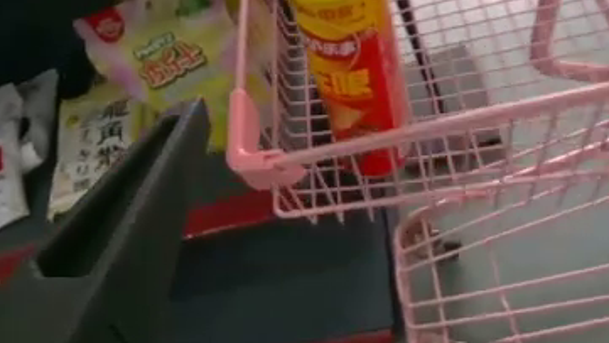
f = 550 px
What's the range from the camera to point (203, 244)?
1141 millimetres
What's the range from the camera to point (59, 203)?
741 millimetres
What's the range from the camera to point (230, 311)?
1048 millimetres
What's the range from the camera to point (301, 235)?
1063 millimetres
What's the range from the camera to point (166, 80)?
636 millimetres
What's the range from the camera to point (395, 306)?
946 millimetres
